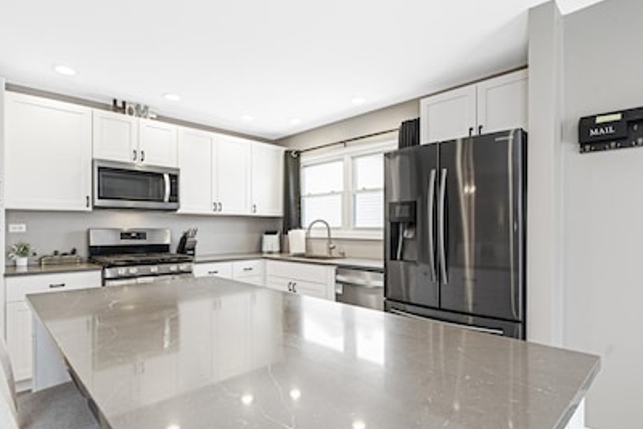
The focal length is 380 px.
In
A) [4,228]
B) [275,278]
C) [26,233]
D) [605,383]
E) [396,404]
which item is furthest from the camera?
[275,278]

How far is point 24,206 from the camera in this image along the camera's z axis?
10.1 feet

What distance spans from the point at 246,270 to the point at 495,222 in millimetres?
2745

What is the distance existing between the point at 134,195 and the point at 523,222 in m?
3.31

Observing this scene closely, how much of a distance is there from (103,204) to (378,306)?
262 centimetres

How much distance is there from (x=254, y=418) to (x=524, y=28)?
8.82 feet

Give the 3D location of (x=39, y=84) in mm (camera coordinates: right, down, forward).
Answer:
(-2435, -1112, 3305)

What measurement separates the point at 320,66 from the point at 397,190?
1.12m

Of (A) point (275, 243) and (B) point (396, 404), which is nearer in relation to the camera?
(B) point (396, 404)

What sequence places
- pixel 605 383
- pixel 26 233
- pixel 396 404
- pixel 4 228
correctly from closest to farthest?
pixel 396 404, pixel 605 383, pixel 4 228, pixel 26 233

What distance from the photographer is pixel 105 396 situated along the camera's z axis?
0.77 meters

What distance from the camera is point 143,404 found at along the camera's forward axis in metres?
0.74

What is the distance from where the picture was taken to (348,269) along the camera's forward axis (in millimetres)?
3495

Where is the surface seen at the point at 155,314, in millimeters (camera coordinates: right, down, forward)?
(-647, 389, 1462)

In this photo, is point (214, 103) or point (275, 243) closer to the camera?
point (214, 103)

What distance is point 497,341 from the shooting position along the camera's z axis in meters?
1.23

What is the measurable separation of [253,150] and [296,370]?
404cm

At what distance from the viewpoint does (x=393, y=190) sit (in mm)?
3027

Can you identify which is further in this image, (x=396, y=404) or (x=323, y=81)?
(x=323, y=81)

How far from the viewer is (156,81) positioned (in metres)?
3.25

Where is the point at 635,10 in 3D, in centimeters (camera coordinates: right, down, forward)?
(166, -107, 212)

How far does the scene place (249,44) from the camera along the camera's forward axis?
2645mm

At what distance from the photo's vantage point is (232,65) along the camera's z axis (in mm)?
2953
